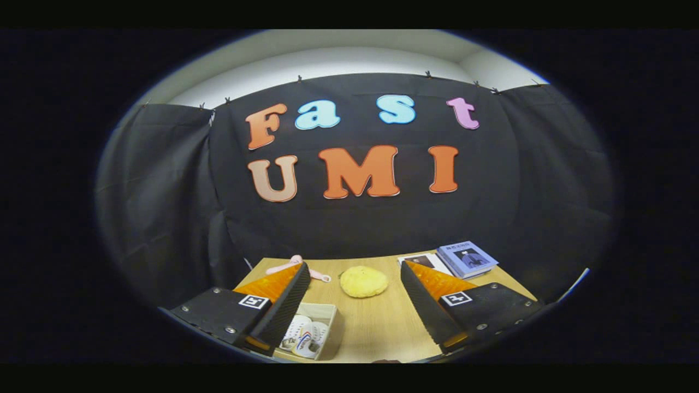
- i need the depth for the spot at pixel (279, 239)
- Approximately 36.7 inches.
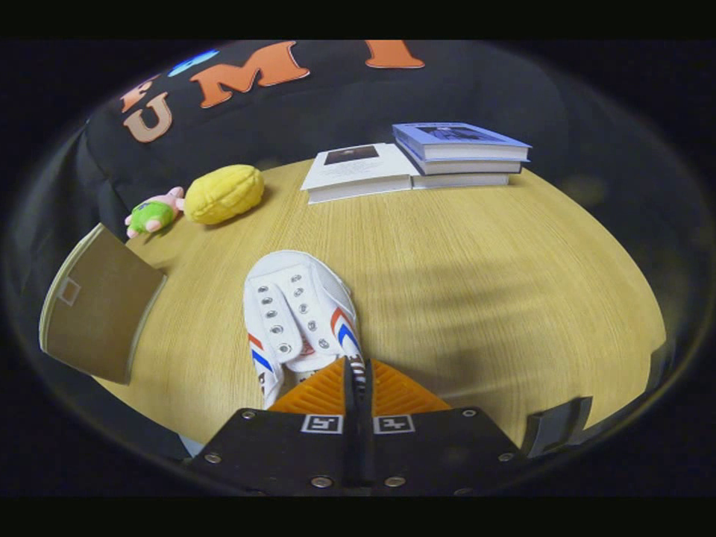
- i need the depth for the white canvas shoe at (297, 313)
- Approximately 6.6 inches.
